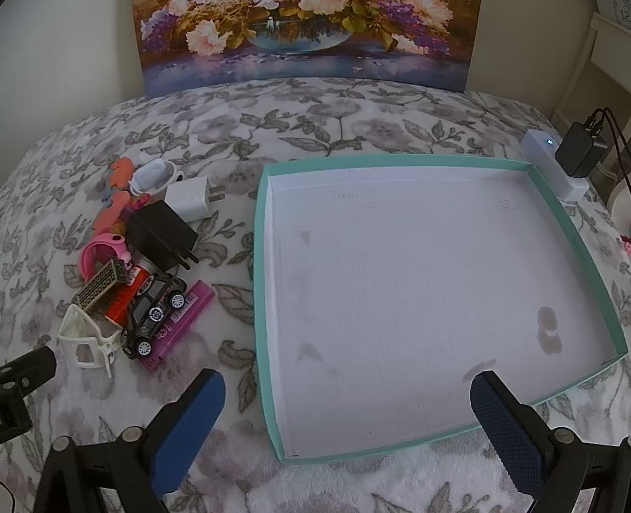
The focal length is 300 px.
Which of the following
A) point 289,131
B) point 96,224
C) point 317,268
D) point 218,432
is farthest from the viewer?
point 289,131

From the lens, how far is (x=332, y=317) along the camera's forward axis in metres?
0.202

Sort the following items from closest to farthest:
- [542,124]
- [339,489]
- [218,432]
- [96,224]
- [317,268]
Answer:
[339,489] → [218,432] → [317,268] → [96,224] → [542,124]

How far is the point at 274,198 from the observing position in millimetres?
269

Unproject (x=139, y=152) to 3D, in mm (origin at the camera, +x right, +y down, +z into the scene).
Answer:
(-249, -149, 345)

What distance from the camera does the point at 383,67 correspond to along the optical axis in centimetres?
40.5

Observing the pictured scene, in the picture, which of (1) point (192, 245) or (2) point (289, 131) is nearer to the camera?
(1) point (192, 245)

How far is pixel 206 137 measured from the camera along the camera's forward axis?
340mm

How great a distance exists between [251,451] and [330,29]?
53.0 cm

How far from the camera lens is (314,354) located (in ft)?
0.619

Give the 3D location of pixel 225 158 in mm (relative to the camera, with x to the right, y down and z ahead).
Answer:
(-103, -111, 313)

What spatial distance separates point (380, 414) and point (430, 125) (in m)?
0.339

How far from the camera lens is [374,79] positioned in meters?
0.423

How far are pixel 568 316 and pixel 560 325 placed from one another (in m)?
0.017

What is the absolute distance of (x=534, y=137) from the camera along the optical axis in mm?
299

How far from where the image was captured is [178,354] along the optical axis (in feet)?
0.635

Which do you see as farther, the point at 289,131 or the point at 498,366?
the point at 289,131

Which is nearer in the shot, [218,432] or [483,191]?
[218,432]

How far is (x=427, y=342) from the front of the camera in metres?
0.187

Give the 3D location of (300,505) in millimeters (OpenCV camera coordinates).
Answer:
(-14, 150, 133)

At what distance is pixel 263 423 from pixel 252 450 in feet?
0.066

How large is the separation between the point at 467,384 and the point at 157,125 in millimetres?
510

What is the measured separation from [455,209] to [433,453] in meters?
0.209
